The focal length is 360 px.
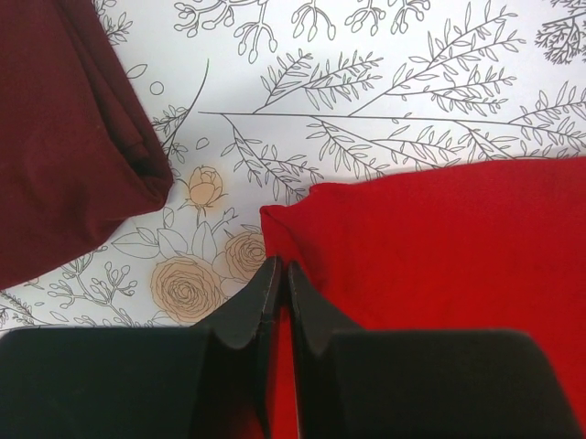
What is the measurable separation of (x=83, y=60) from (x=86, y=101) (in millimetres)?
20

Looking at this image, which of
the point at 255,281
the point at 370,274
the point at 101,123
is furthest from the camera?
the point at 370,274

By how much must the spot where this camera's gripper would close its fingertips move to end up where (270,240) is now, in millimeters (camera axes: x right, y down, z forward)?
(-6, -10, 15)

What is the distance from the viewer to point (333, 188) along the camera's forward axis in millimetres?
155

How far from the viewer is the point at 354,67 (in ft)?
0.466

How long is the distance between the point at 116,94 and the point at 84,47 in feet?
0.070

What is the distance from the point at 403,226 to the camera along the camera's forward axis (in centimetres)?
15.5

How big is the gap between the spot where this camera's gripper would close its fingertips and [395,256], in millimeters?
51

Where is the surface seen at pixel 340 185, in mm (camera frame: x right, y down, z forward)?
(23, -16, 155)

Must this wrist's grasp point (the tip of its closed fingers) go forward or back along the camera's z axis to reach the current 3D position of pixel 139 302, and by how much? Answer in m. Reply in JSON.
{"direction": "forward", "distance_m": 0.041}

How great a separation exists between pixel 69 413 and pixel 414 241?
0.148 m

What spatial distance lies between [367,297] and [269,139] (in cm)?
8.5

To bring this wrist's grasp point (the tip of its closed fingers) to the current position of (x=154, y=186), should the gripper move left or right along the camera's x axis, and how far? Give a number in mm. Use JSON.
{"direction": "left", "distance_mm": 53}

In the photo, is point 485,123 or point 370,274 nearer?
point 485,123

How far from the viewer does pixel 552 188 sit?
142mm

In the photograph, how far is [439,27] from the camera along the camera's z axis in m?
0.134

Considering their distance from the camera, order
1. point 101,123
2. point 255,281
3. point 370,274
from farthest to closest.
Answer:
point 370,274 → point 101,123 → point 255,281

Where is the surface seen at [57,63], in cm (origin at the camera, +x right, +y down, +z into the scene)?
(-8.9, -6.2, 13.8)

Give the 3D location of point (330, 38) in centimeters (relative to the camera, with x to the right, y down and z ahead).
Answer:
(1.7, -7.2, 14.0)

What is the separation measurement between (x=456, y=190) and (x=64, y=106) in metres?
0.160

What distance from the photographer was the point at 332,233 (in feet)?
0.524

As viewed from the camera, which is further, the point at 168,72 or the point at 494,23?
the point at 168,72

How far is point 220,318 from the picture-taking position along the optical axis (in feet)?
0.275

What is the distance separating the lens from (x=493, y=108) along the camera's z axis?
5.47 inches

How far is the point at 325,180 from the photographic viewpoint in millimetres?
157

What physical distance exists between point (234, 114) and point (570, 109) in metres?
0.132

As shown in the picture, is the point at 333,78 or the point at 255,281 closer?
the point at 255,281
